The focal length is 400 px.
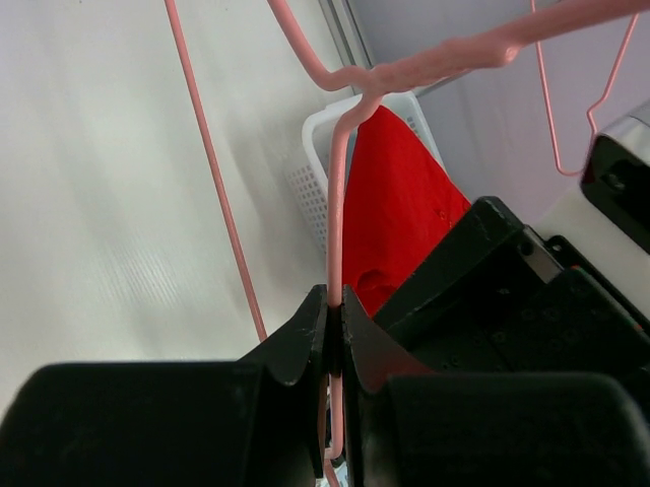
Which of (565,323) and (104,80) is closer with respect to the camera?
(565,323)

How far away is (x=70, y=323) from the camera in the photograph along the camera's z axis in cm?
35.9

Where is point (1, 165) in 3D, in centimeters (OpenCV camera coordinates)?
(-28.7, -6.8, 34.2)

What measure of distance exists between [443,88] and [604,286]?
1.823ft

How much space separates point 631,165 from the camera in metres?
0.127

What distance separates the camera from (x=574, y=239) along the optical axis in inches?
6.35

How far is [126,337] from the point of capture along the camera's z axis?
0.388m

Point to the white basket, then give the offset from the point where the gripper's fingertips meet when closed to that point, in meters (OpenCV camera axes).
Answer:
(310,172), offset (-0.025, -0.103, 0.322)

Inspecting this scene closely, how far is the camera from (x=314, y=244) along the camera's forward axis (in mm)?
568

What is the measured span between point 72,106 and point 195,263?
7.77 inches

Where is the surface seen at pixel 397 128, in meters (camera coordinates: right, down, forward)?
(0.088, -0.152, 0.519)

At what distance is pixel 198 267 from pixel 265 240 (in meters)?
0.098

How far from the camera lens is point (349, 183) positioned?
0.475 metres

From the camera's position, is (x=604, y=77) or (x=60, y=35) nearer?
(x=60, y=35)

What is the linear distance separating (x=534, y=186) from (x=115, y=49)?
59.0 cm

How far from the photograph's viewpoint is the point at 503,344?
17.1 centimetres

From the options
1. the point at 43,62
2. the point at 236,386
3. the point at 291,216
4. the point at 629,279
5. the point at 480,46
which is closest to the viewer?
the point at 236,386

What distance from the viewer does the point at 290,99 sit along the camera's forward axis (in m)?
0.581
